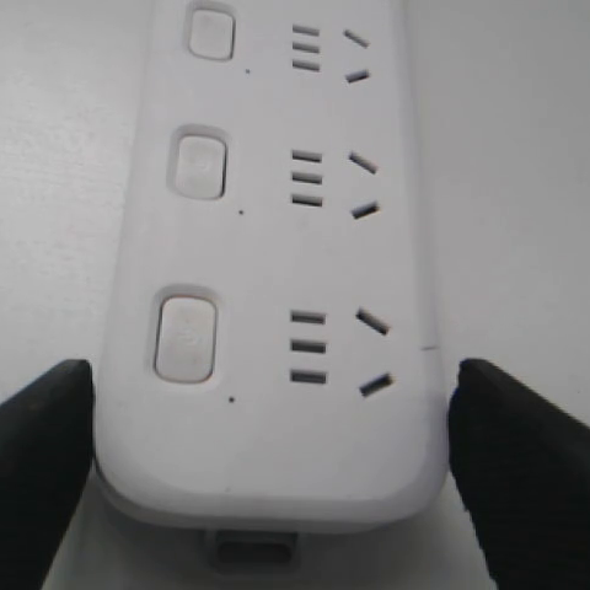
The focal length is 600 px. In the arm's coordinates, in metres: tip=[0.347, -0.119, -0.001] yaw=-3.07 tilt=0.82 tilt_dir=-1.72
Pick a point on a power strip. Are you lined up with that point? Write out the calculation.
Power strip: at (274, 455)
Spot straight below the gripper: (278, 429)
Error right in the picture ≈ -0.003 m
Error up in the picture ≈ -0.006 m
Picture right, in the arm's axes = (cos(yaw), sin(yaw)) = (cos(-3.07), sin(-3.07)) = (-0.997, -0.072)
Picture up, in the arm's axes = (-sin(yaw), cos(yaw)) = (0.072, -0.997)
Move = error right * picture right + error up * picture up = -0.003 * (-0.997, -0.072) + (-0.006) * (0.072, -0.997) = (0.003, 0.006) m
Goal = tip + move = (0.347, -0.119) + (0.003, 0.006) = (0.350, -0.113) m
Distance to move = sqrt(0.003^2 + 0.006^2) = 0.007 m
Lined up (within 0.02 m)? 0.007 < 0.02, so yes
